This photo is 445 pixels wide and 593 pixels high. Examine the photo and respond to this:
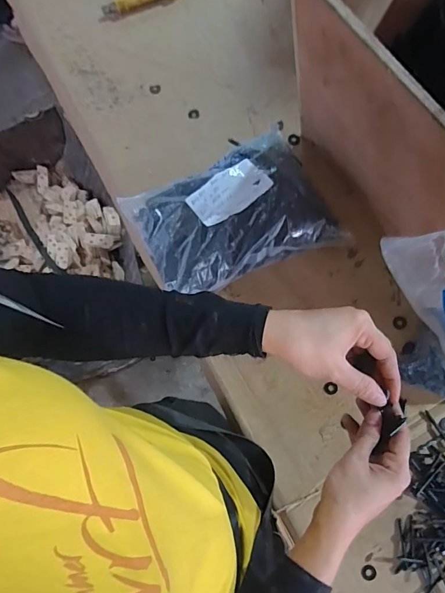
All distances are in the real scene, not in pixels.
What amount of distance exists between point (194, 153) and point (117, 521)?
615mm

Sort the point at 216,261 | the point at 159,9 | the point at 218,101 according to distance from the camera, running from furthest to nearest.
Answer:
the point at 159,9, the point at 218,101, the point at 216,261

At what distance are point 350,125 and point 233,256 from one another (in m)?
0.225

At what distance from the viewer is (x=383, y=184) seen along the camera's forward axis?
0.535 m

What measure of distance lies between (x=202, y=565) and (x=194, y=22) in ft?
2.858

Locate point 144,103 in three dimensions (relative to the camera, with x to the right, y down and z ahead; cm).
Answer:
(-12.0, -31.2, 80.0)

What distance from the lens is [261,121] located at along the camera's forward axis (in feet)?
2.402

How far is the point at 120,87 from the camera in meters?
0.813

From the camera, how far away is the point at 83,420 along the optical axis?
223mm

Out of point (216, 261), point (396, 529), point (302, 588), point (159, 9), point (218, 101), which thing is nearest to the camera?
point (302, 588)

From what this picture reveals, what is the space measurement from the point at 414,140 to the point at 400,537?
467 mm

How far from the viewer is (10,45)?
2183 millimetres

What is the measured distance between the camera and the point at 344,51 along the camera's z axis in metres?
0.475

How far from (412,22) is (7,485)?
0.740m

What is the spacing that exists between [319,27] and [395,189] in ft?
0.621

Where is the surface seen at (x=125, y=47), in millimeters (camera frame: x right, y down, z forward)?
(-157, -422, 859)

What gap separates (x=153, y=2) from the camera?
0.861m

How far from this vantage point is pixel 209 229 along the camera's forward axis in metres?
0.586

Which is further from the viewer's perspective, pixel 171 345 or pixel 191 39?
pixel 191 39

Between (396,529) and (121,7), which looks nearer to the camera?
(396,529)

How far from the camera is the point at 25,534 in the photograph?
0.570 feet

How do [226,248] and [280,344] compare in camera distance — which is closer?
[280,344]

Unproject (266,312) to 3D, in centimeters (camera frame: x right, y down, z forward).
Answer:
(4.1, 1.7, 35.4)
